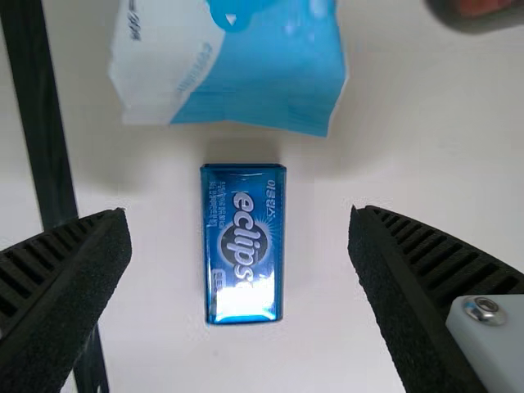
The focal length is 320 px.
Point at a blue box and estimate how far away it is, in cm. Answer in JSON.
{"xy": [242, 196], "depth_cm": 14.7}
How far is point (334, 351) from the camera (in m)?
0.194
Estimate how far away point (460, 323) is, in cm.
6.0
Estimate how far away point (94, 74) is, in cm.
14.8
